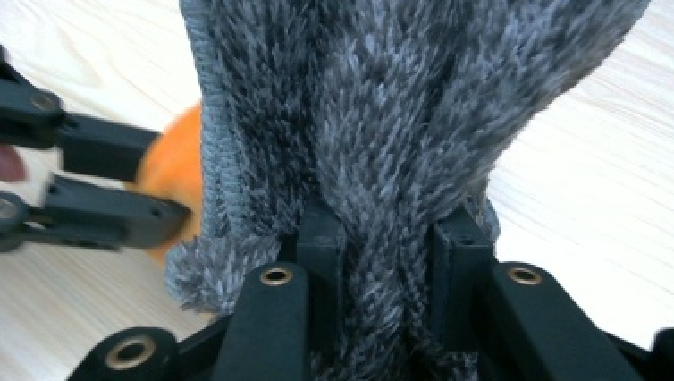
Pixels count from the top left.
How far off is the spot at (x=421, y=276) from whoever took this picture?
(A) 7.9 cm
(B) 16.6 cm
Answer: (A)
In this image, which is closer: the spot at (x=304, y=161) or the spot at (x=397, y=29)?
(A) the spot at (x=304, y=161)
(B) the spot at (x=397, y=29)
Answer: (B)
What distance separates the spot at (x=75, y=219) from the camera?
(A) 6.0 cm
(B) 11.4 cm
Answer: (B)
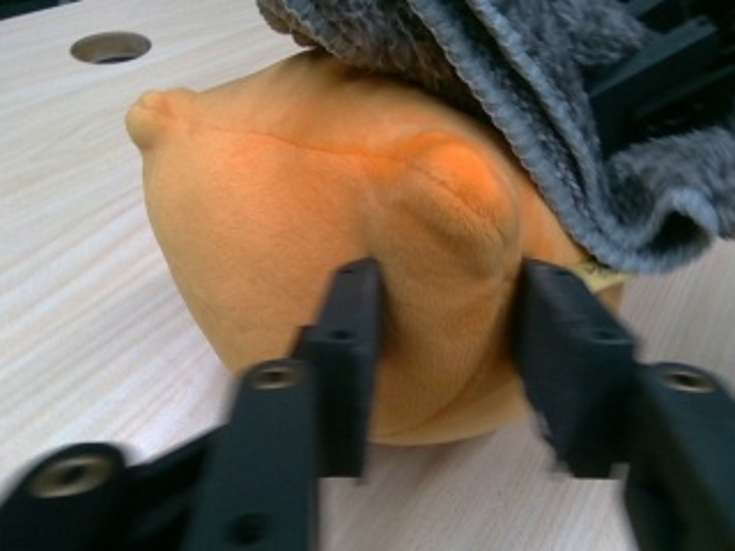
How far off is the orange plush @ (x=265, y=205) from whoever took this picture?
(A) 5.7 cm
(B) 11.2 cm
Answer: (B)
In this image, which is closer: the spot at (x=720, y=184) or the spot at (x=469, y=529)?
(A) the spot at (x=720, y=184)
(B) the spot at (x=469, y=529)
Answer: (A)
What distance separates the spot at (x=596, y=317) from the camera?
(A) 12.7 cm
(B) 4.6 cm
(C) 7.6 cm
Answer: (C)
